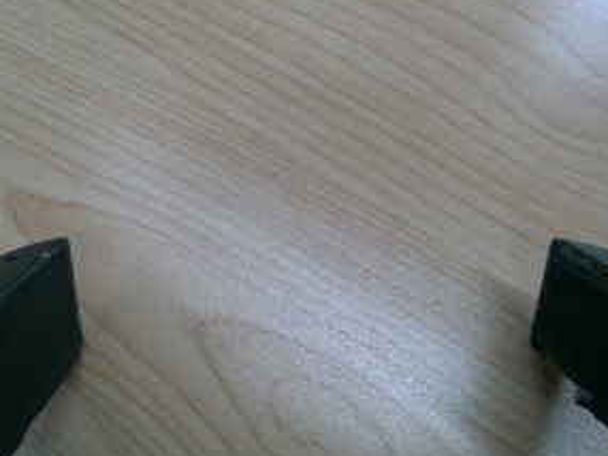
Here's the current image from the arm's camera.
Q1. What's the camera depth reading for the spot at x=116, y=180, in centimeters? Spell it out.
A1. eleven centimetres

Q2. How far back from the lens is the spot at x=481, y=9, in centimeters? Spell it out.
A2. fifteen centimetres

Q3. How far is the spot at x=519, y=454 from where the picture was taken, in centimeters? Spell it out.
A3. nine centimetres

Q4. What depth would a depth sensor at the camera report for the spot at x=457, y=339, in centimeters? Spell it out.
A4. ten centimetres

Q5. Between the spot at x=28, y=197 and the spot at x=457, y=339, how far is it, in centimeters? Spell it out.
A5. ten centimetres

